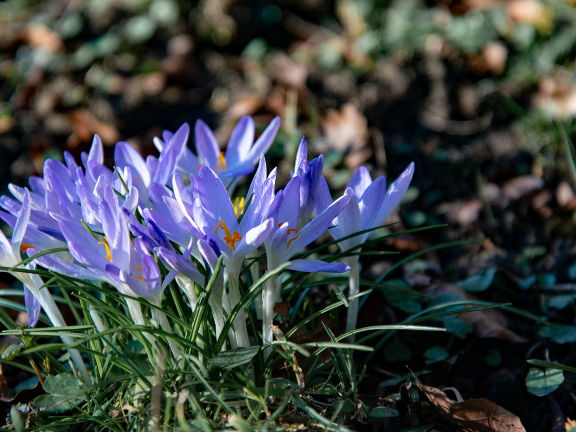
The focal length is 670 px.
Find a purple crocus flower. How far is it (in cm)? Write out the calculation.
Pixel: (229, 223)
Edge pixels: (209, 168), (247, 345)
Size in pixels = √((247 − 209)² + (345 − 168)²) = 181 px
Real size ≈ 6.8 cm
Distance = focal length × real size ÷ size in pixels = 670 × 6.8 ÷ 181 = 25.2 cm
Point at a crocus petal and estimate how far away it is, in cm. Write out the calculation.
Pixel: (67, 267)
Edge pixels: (28, 254), (106, 280)
Size in pixels = √((106 − 28)² + (280 − 254)²) = 82 px
Real size ≈ 3.1 cm
Distance = focal length × real size ÷ size in pixels = 670 × 3.1 ÷ 82 = 25.3 cm
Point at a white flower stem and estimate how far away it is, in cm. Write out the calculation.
Pixel: (61, 324)
Edge pixels: (32, 283), (91, 386)
Size in pixels = √((91 − 32)² + (386 − 283)²) = 119 px
Real size ≈ 5.2 cm
Distance = focal length × real size ÷ size in pixels = 670 × 5.2 ÷ 119 = 29.3 cm
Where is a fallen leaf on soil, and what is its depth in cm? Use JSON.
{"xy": [476, 416], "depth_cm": 29.0}
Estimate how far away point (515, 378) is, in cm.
32.8
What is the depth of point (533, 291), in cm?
38.6
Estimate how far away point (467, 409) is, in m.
0.290
